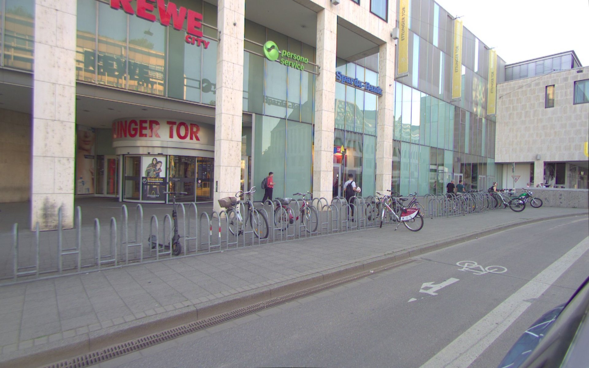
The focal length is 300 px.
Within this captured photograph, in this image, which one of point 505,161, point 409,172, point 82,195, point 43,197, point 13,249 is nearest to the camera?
point 13,249

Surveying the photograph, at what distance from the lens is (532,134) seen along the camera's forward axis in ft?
119

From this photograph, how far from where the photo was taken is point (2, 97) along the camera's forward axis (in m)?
11.9

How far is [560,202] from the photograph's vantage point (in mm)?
21170

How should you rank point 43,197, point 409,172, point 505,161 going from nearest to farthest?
1. point 43,197
2. point 409,172
3. point 505,161

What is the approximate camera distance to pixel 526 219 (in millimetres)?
11708

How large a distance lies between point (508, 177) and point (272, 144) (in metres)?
38.9

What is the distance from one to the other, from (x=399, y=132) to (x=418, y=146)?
118 inches

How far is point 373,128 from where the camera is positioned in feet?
72.4

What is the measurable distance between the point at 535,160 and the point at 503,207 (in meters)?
27.7

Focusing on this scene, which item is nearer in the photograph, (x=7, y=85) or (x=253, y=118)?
(x=7, y=85)

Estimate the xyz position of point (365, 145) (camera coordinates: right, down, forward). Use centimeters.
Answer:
(530, -239, 2150)

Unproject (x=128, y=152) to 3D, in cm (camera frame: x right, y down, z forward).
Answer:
(-815, -134, 1534)

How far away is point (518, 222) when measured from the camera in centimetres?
1104

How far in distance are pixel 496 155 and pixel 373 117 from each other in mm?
26623

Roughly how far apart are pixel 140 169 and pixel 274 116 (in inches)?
289

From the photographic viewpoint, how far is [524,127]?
36.9m

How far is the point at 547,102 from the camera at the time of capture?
35.2 metres

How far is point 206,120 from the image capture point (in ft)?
51.4

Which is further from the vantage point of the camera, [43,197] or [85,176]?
[85,176]

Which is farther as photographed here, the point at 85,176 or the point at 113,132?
the point at 85,176

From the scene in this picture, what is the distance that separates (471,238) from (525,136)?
123ft

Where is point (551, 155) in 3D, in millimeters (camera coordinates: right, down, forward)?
(29921, -2787, 34887)
